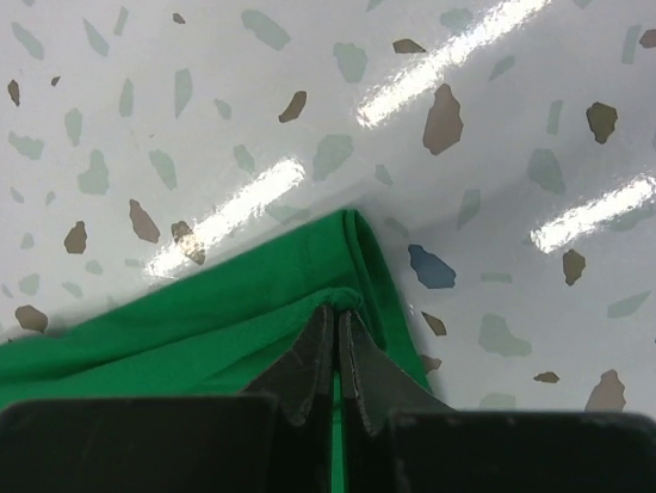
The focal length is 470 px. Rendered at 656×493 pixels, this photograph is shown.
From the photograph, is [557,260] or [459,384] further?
[459,384]

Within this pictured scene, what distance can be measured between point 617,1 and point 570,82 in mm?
24

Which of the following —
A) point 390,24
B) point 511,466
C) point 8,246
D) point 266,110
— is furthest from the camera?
point 8,246

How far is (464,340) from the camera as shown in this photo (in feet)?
0.59

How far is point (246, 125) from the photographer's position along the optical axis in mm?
181

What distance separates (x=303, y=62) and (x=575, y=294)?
126 millimetres

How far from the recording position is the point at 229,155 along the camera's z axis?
186mm

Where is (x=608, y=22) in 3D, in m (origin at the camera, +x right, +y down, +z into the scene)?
(0.083, -0.067, 0.138)

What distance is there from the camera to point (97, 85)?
0.636 feet

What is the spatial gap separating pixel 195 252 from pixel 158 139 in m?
0.05

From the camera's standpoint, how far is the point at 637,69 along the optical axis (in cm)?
13.9

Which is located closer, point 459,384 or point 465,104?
point 465,104

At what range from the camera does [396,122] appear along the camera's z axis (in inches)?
6.45

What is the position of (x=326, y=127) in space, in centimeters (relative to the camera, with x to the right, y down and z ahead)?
(-0.1, -4.3, 17.2)

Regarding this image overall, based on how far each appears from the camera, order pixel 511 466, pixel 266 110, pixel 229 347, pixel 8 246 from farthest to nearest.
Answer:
pixel 8 246 → pixel 229 347 → pixel 266 110 → pixel 511 466

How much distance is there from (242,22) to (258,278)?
95 millimetres

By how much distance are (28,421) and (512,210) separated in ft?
0.51

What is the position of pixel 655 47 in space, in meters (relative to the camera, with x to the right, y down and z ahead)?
(0.096, -0.059, 0.136)

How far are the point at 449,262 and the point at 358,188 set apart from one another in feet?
0.14

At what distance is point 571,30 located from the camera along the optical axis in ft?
0.46

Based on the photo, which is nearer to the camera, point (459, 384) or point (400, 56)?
point (400, 56)

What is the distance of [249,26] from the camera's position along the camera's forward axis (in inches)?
6.65

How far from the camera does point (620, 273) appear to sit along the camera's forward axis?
0.16 m
